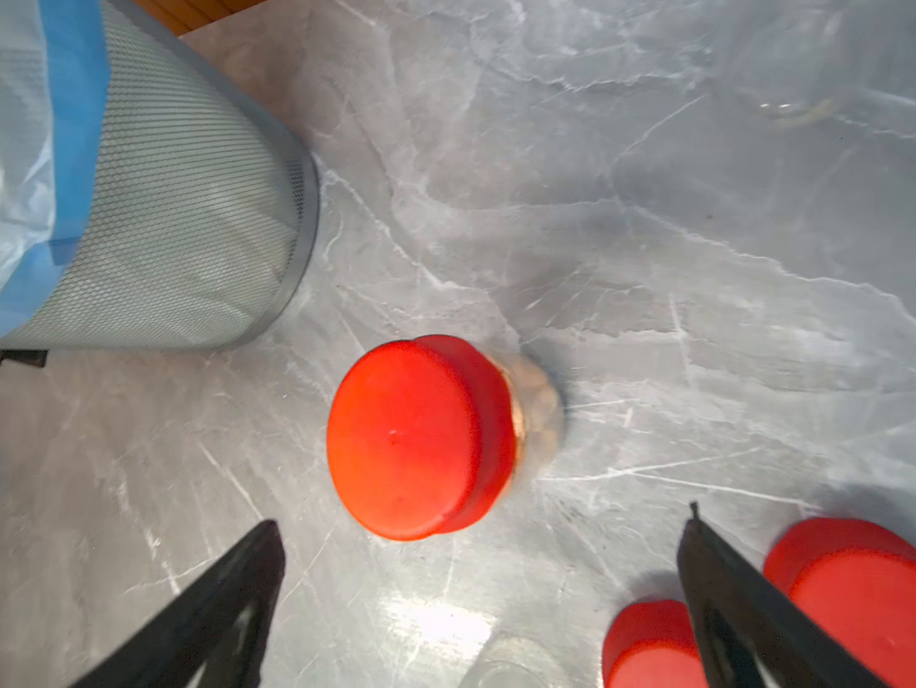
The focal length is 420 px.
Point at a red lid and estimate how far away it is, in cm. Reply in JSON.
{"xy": [420, 430], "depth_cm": 14.6}
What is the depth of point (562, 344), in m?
0.266
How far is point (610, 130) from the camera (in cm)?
27.6
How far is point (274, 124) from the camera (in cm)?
34.7
